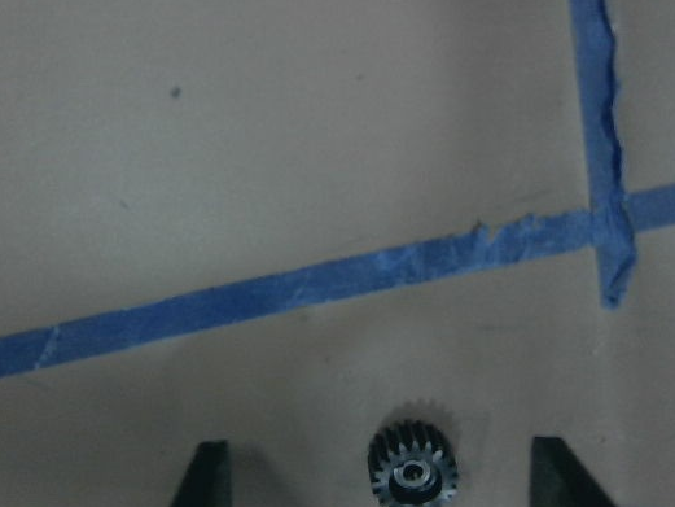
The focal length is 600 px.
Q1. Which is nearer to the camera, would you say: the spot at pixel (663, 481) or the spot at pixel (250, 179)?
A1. spot at pixel (250, 179)

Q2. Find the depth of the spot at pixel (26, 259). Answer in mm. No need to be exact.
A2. 140

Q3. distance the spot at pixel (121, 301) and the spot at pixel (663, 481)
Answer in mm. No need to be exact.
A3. 150

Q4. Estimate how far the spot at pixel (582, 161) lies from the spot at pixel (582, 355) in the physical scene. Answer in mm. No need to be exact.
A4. 49

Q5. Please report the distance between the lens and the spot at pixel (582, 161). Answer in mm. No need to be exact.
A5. 140

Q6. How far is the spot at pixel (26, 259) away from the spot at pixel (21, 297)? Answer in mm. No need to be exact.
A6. 10

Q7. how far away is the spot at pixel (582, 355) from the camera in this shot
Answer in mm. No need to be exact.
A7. 153

